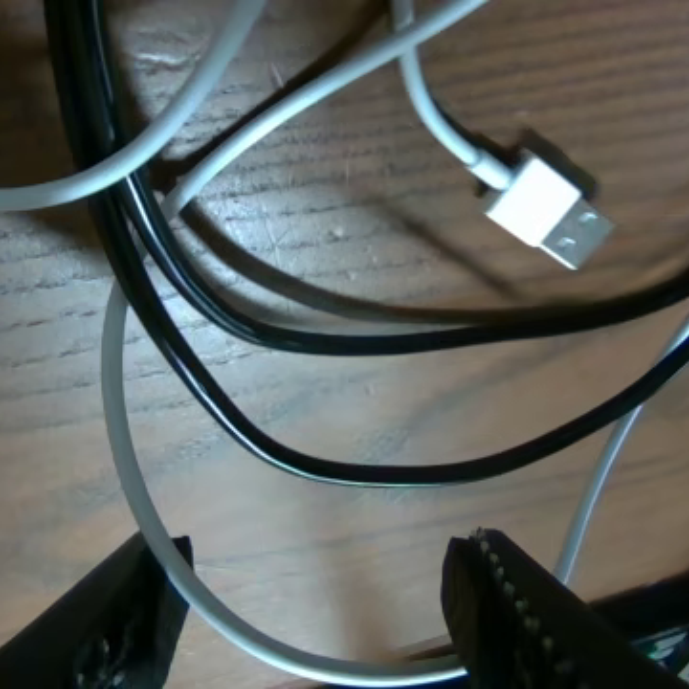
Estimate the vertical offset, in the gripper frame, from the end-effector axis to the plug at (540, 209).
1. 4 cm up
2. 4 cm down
1
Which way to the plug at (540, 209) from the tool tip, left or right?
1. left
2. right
2
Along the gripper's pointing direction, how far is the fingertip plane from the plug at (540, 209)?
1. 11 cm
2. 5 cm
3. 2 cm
2
